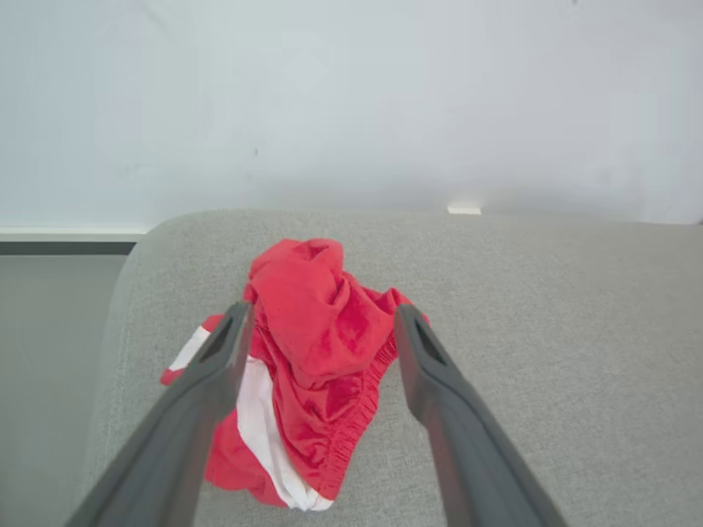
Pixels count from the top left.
Prompt: between the seat at pixel (592, 330) and the spot at (24, 261) which is further from camera
Response: The spot at (24, 261)

Prompt: what depth is the spot at (624, 344) at
Response: About 32.9 centimetres

Prompt: Which is farther out, the spot at (274, 61) or the spot at (545, 86)?
Response: The spot at (545, 86)

Prompt: From the camera, how far is the spot at (156, 159)?
Response: About 52.6 centimetres

Prompt: Which one is less deep in the scene, the spot at (53, 281) or the spot at (422, 276)?
Response: The spot at (422, 276)

